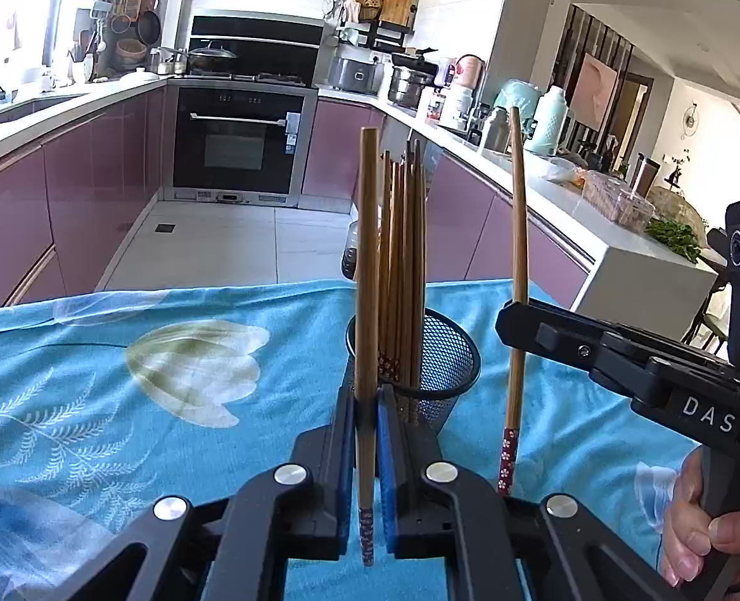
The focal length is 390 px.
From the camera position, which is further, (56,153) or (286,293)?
(56,153)

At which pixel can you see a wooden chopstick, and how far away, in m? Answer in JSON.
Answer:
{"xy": [368, 283], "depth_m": 0.122}

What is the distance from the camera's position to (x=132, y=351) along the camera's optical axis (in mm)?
299

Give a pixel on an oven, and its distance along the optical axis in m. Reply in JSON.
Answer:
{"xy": [238, 144], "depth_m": 2.120}

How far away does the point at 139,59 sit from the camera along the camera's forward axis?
1878 millimetres

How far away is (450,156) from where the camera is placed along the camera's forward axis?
4.181 ft

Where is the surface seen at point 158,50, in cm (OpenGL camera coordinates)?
(-136.9, 163.4, -187.8)

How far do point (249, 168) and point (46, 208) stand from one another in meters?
1.550

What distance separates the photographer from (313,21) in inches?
83.67

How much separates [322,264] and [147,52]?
192.6 cm

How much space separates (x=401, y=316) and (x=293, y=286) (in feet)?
0.626

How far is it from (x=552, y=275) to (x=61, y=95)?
1.969 metres

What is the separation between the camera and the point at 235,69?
207.9 cm

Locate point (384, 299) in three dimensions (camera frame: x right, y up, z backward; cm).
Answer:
(1.0, 0.0, -26.8)

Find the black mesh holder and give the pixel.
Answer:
(447, 365)

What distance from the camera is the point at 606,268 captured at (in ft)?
2.153

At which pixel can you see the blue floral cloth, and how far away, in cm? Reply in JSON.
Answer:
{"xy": [105, 410], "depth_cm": 24.3}

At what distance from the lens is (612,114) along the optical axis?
322.8 cm

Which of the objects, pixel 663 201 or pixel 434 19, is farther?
pixel 434 19

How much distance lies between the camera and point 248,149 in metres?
2.158

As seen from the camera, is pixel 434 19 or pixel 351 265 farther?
pixel 434 19
